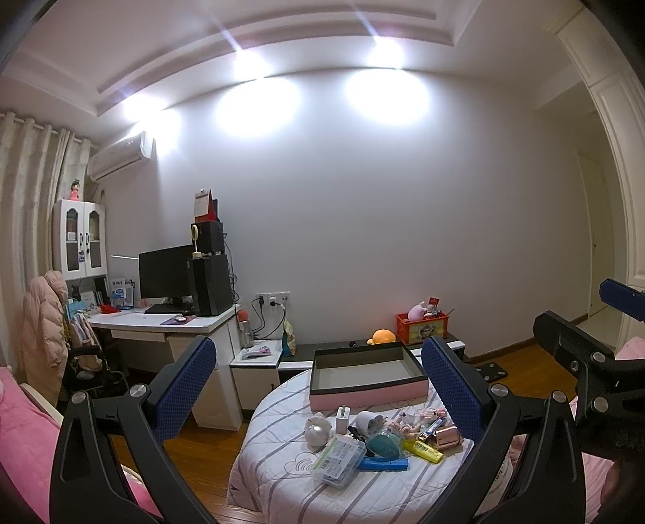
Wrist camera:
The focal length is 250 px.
distance between the point at (504, 360) and the point at (369, 146) (m): 2.08
depth to the point at (268, 351) (m): 1.47
the point at (255, 333) ↔ the point at (157, 151) distance (m): 1.79
distance camera to the point at (252, 300) (m): 1.72
the point at (157, 151) depth value (m): 1.70
